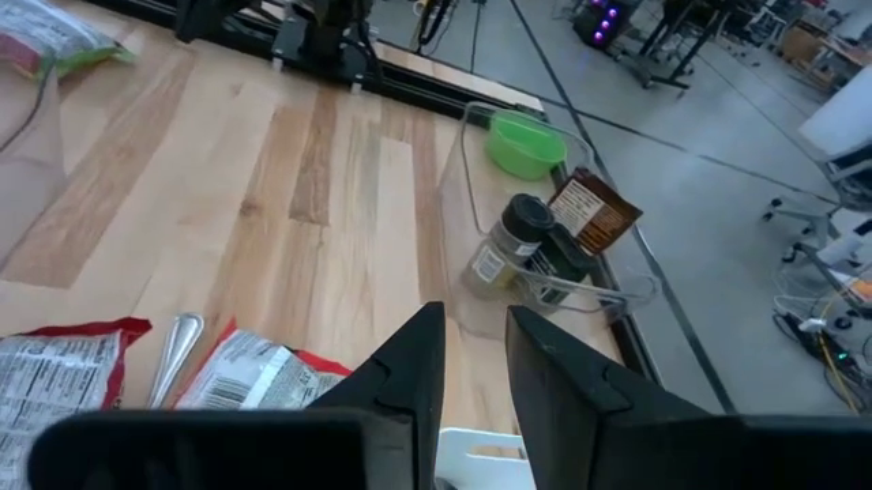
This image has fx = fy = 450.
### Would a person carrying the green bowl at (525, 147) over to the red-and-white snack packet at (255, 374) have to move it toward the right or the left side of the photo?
left

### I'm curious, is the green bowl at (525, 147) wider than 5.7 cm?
yes

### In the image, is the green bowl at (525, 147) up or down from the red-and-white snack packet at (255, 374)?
up

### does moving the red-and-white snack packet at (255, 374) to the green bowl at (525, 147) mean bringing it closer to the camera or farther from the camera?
farther

